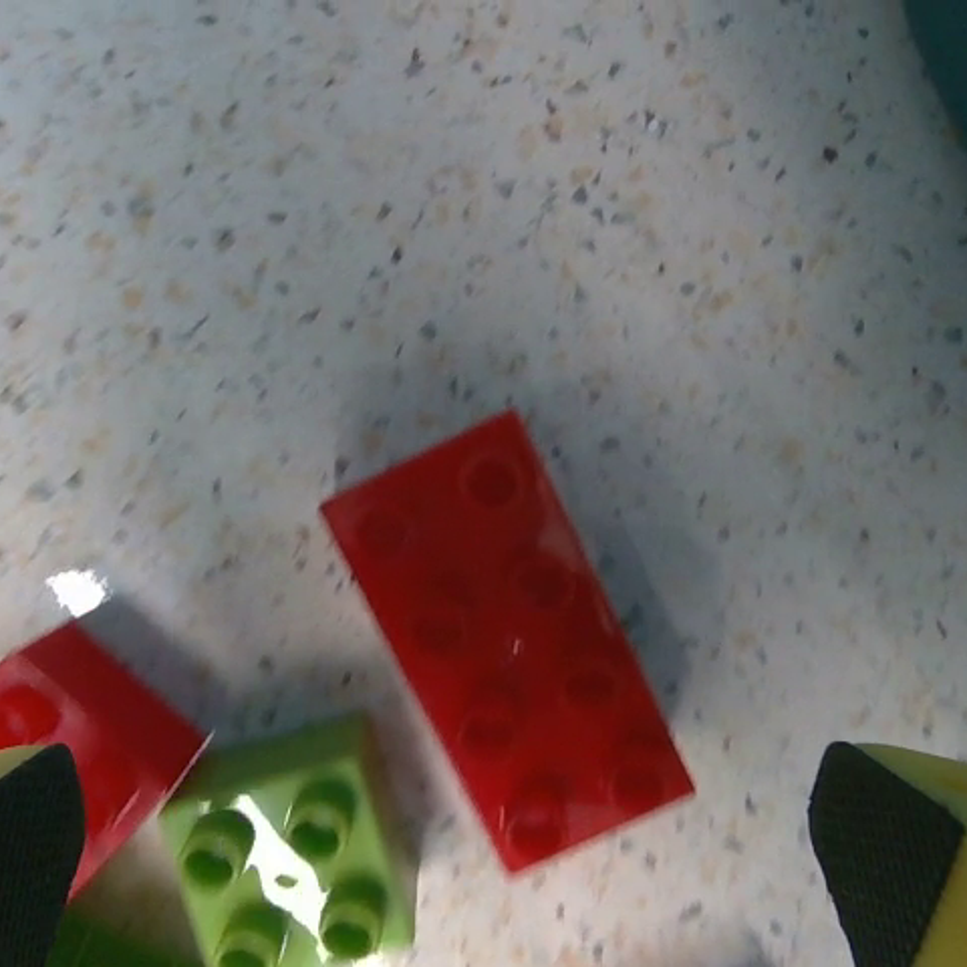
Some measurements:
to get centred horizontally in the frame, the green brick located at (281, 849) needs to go right.
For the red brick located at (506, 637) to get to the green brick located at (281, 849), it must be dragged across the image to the left.
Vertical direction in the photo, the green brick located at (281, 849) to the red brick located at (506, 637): up.
